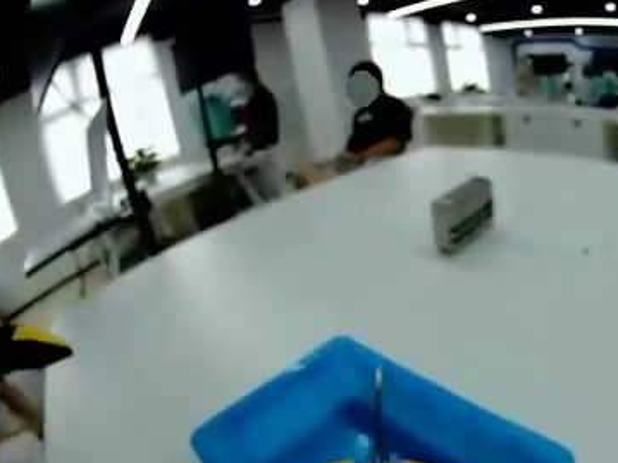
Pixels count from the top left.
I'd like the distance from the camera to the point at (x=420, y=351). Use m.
0.27 m.
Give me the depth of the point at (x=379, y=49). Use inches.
181 in.
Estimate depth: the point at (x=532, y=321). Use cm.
26 cm.
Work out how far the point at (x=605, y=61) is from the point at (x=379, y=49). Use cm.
316 cm.
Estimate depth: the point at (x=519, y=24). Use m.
4.56 m.
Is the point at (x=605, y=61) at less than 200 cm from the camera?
No.
